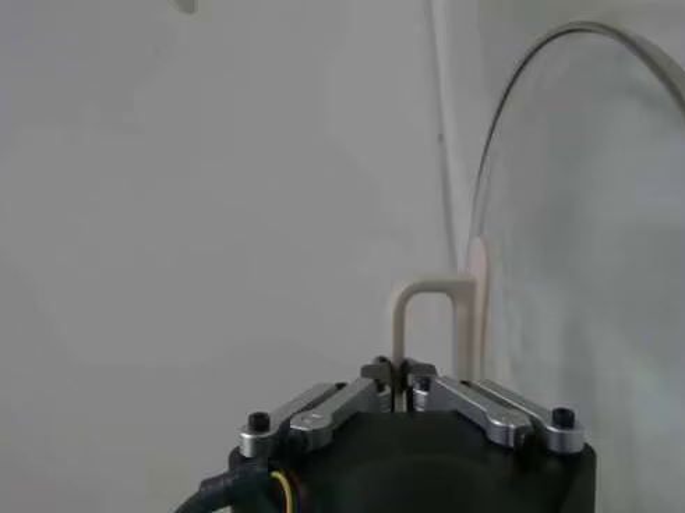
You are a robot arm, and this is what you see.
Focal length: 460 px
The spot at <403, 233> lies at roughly 21.8 in from the camera.
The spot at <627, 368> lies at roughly 7.8 in from the camera.
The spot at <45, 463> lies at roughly 23.0 in from the camera.
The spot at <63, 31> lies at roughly 20.9 in from the camera.
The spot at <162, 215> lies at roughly 21.8 in from the camera.
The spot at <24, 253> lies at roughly 21.9 in from the camera.
